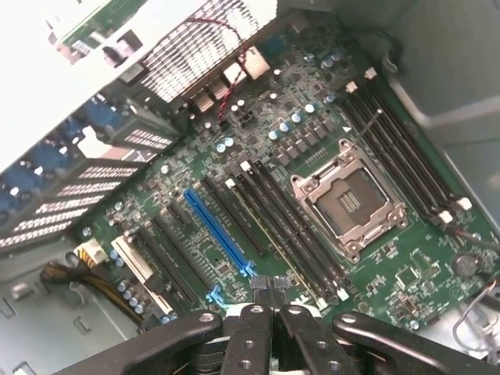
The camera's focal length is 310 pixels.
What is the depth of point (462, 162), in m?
0.265
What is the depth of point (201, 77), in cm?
25.5
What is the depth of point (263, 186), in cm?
28.8
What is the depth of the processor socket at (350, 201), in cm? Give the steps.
Real span ≈ 8.4 cm
Endpoints: (323, 165), (377, 237)
Span in pixels = √((377 − 323)² + (237 − 165)²) = 90 px
Distance from the camera = focal length × real span ÷ span in pixels = 310 × 8.4 ÷ 90 = 28.9 cm
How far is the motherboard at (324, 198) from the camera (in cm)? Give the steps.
Real span ≈ 30.6 cm
Endpoints: (162, 321), (418, 128)
Span in pixels = √((418 − 162)² + (321 − 128)²) = 321 px
Distance from the camera = focal length × real span ÷ span in pixels = 310 × 30.6 ÷ 321 = 29.6 cm
